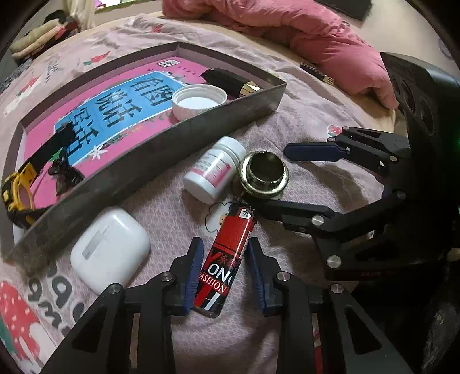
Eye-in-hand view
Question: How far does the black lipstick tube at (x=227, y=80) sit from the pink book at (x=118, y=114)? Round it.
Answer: 5 inches

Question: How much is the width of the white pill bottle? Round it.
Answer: 1 inch

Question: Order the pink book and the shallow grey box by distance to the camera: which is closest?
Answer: The shallow grey box

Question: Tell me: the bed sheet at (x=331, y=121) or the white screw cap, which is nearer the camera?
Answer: The white screw cap

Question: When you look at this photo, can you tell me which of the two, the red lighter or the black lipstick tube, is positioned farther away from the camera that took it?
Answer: The black lipstick tube

